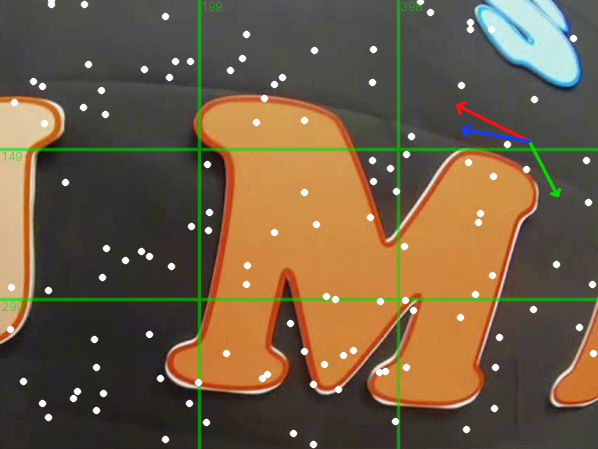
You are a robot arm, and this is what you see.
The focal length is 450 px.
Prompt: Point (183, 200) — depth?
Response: Approximately 345 mm

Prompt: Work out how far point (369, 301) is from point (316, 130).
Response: Approximately 167 mm

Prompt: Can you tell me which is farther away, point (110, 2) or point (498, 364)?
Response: Point (498, 364)

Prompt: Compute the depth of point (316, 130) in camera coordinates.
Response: Approximately 365 mm

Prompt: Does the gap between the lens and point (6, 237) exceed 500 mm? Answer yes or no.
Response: No

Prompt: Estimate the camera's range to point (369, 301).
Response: Approximately 385 mm

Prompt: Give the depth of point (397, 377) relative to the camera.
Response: Approximately 405 mm

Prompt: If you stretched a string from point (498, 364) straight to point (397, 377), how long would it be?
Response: Approximately 131 mm

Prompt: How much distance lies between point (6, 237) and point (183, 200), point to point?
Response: Approximately 160 mm

